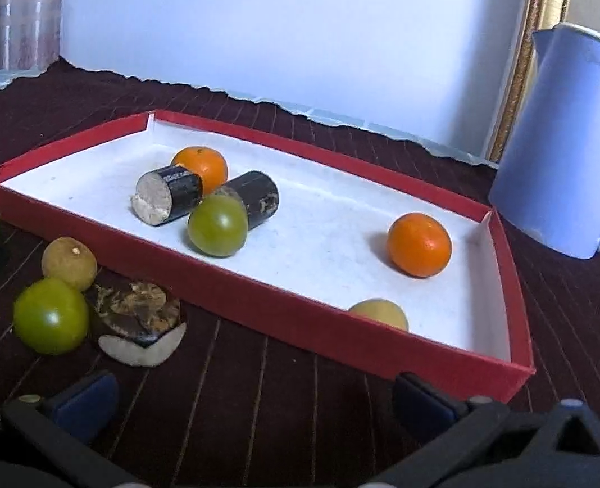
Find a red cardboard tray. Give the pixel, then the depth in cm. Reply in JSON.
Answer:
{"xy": [326, 334], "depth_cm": 17.8}

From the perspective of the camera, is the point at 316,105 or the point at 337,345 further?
the point at 316,105

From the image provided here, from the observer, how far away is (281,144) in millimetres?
347

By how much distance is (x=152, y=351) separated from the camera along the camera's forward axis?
155mm

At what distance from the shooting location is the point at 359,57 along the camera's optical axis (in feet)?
2.740

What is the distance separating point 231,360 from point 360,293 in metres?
0.092

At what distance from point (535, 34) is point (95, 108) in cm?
54.1

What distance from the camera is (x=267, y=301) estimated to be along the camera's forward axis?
17.8cm

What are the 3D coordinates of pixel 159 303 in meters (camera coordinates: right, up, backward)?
(-0.058, -0.024, -0.165)

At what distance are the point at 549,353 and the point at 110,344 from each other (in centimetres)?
24.8

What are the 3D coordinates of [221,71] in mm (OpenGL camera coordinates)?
(-181, 421, -946)

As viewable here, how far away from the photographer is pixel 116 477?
56 mm

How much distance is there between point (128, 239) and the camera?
0.603ft

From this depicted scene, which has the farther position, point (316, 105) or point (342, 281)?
point (316, 105)

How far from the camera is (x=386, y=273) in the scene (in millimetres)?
260

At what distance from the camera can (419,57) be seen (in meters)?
0.791

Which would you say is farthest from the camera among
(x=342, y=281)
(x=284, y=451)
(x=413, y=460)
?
(x=342, y=281)

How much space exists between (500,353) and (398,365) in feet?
0.218
